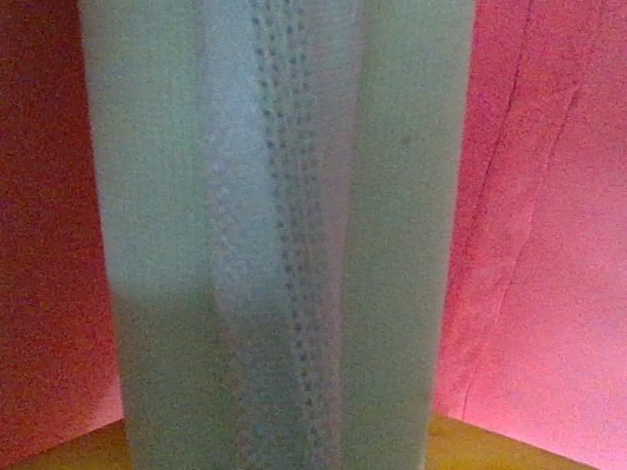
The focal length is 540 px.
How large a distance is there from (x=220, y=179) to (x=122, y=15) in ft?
0.055

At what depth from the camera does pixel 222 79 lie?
0.047 m

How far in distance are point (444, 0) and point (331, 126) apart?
17 mm

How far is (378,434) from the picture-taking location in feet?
0.194

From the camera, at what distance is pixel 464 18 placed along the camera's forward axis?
0.054m

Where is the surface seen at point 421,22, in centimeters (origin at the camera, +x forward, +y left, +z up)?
(5.2, -1.0, 2.0)

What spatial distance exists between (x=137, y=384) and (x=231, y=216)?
21 mm

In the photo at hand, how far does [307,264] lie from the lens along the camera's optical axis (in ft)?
0.170

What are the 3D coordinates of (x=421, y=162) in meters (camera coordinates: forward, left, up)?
(0.055, -0.011, 0.007)

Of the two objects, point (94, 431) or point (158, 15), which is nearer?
point (158, 15)

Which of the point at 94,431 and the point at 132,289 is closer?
the point at 132,289

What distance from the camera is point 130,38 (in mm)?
46

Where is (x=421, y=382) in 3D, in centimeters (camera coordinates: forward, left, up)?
(6.0, -1.2, -1.6)

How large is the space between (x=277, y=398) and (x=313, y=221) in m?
0.018

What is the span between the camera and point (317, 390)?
2.13 inches

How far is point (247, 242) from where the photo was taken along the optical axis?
0.050 metres

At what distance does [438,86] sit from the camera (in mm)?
54

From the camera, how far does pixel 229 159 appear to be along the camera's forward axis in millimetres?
49
